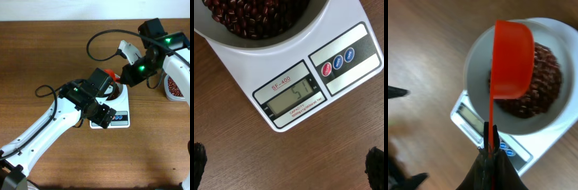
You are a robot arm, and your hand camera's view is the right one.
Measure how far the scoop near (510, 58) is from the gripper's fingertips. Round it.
It's 5 centimeters.

